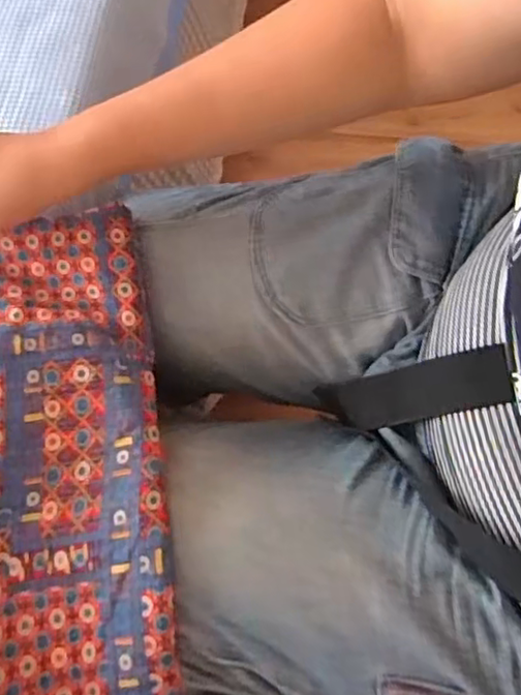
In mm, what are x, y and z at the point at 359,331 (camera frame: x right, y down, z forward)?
(66, -17, 456)

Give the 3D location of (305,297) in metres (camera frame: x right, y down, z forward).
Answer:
(0.030, -0.039, 0.446)

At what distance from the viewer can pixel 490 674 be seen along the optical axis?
15.29 inches

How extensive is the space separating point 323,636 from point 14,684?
0.539ft

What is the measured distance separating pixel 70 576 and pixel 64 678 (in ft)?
0.167

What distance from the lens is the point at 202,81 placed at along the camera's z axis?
366 millimetres

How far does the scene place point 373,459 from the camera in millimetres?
439

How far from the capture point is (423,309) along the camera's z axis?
0.451 meters

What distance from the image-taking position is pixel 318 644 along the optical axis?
1.314ft

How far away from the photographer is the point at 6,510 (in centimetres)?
39.8

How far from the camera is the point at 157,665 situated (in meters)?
0.392

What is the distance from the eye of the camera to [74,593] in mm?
398

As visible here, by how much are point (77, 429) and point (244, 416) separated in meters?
0.182

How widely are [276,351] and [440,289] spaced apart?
0.393 feet

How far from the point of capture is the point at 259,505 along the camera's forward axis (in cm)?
41.3

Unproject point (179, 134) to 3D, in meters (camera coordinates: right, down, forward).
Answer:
(-0.050, -0.133, 0.383)
